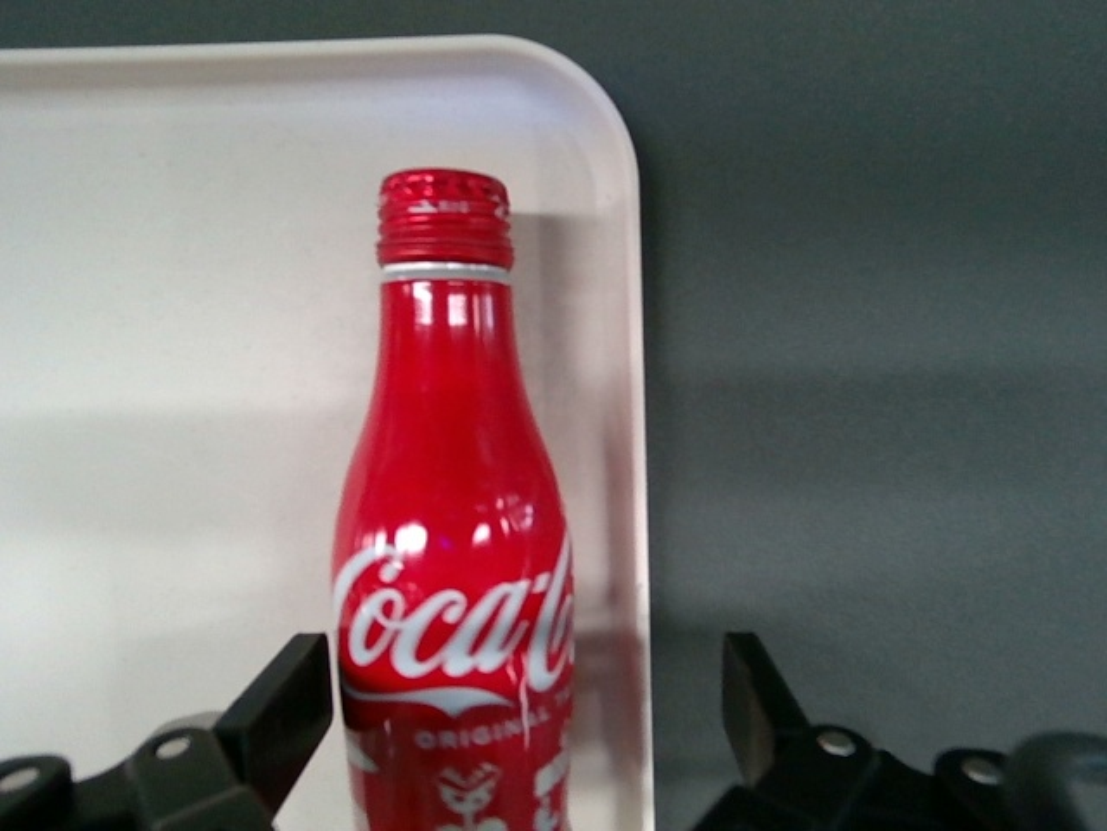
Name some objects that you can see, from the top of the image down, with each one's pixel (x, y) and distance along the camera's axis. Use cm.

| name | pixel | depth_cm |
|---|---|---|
| white plastic tray | [189, 293] | 17.2 |
| red coca-cola bottle | [452, 561] | 12.6 |

